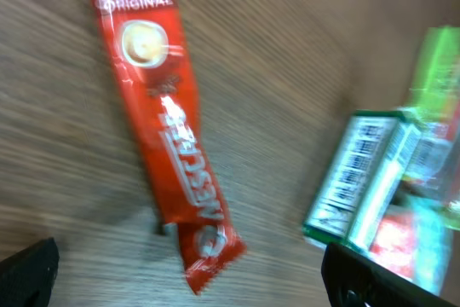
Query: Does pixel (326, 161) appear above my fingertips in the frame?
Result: Yes.
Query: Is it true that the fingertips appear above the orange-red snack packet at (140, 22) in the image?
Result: No.
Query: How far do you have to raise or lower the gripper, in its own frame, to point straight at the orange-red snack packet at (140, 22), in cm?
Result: 7.2 centimetres up.
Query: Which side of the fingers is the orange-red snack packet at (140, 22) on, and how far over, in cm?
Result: 1.7 centimetres to the left.
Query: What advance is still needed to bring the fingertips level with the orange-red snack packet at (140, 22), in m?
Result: 0.033 metres.
